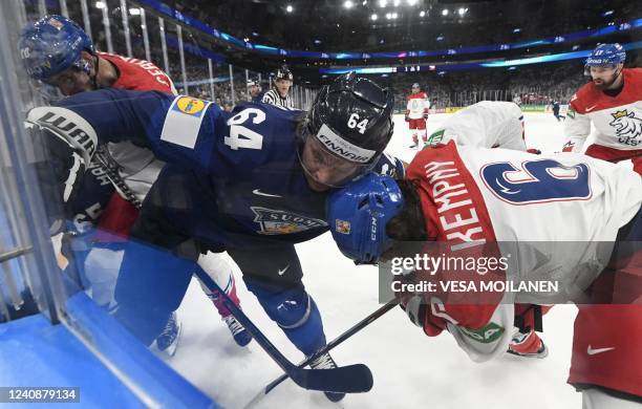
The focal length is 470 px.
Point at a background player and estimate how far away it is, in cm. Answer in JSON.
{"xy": [127, 159], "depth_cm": 178.8}
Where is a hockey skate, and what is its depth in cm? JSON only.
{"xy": [326, 365], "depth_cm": 178.8}
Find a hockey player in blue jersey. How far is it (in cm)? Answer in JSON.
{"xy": [232, 191], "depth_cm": 150.4}
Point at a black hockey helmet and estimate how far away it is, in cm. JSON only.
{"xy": [352, 117], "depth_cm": 125.2}
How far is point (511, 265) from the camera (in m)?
1.130
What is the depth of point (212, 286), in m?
1.945
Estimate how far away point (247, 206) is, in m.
1.510
